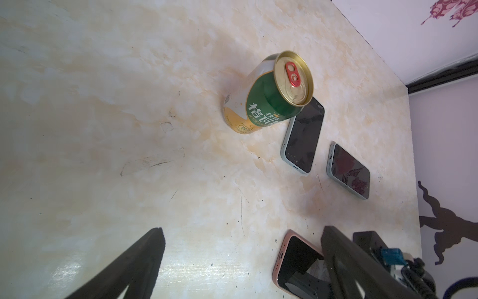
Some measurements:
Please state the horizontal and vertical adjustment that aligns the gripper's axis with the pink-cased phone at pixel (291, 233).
3.3 inches right, 6.4 inches down

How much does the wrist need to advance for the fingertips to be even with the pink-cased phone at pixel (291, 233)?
about 4.8 inches

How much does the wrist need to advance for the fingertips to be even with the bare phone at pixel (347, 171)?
about 9.5 inches

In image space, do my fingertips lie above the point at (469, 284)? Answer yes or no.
yes

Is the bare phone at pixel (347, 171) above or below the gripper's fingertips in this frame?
above

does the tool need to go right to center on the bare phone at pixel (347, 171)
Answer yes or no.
yes

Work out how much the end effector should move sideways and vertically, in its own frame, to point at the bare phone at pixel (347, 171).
9.4 inches right, 5.3 inches down

